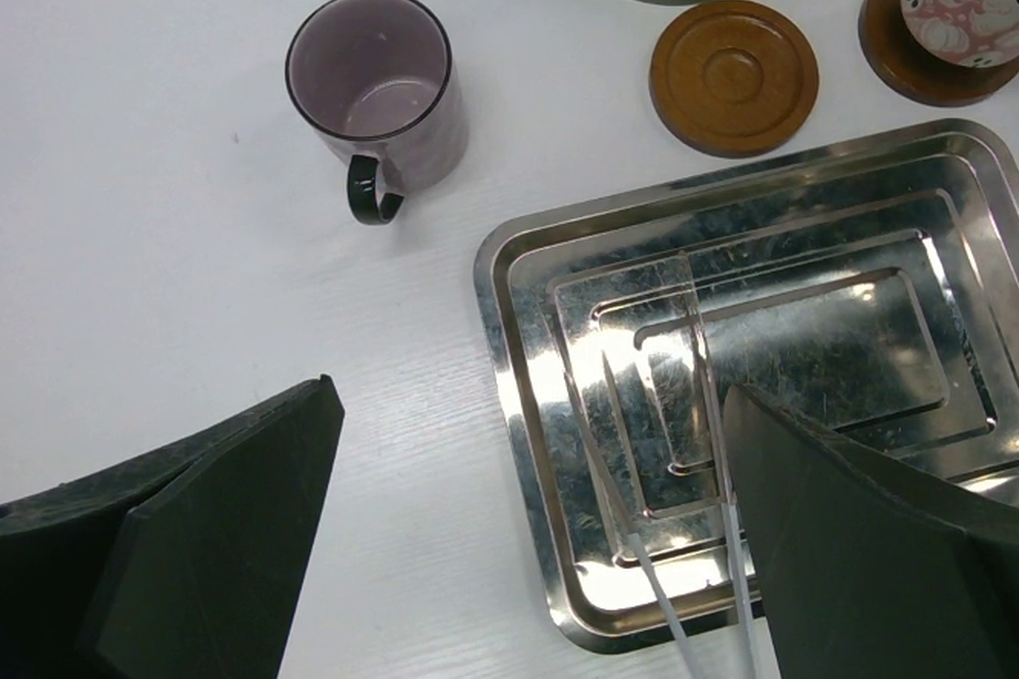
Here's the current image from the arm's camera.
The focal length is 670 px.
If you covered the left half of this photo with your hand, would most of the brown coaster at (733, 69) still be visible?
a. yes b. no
a
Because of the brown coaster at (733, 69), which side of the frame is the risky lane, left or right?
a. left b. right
b
